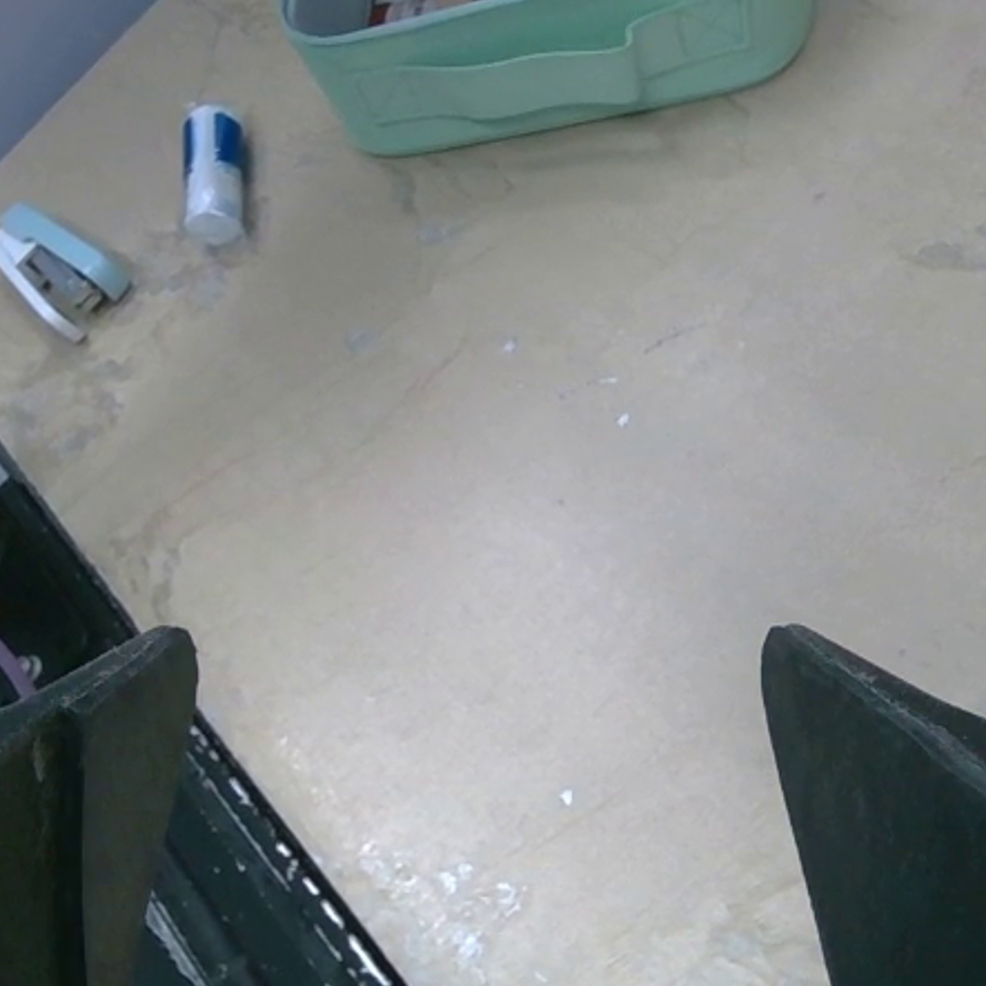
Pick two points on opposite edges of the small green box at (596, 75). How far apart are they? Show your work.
Real span ≈ 22.1 cm
Edge pixels: (314, 75), (766, 75)
Span in the image = 766 − 314 = 452 px
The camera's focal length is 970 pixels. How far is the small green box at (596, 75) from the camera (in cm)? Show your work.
Distance = focal length × real span ÷ span in the image = 970 × 22.1 ÷ 452 = 47.4 cm
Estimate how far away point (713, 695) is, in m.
0.379
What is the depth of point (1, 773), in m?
0.090
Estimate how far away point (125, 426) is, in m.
0.530
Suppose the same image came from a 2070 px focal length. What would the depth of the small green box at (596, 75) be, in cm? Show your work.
Distance = focal length × real span ÷ span in the image = 2070 × 22.1 ÷ 452 = 101.2 cm
